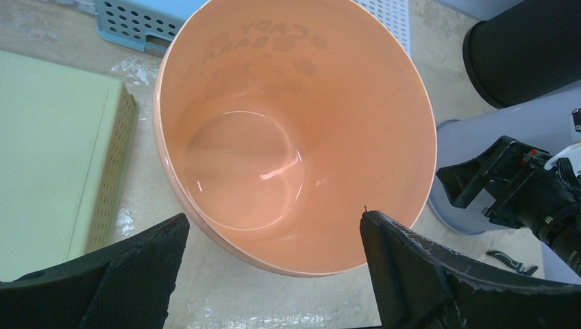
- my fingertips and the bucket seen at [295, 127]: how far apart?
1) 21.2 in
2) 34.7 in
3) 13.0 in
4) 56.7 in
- 3
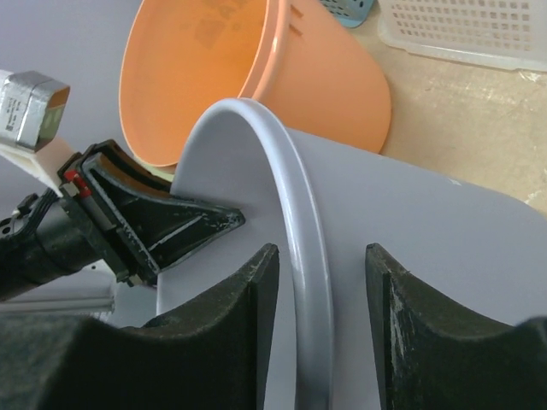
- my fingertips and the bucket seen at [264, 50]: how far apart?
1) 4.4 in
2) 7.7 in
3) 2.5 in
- 2
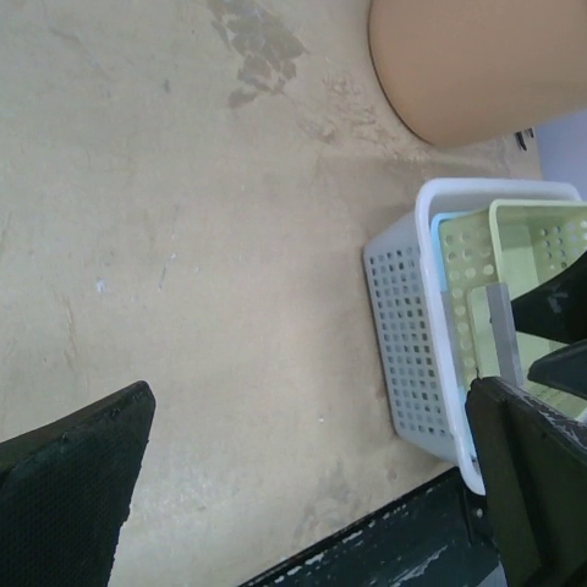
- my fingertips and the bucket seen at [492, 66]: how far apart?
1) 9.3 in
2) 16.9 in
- 2
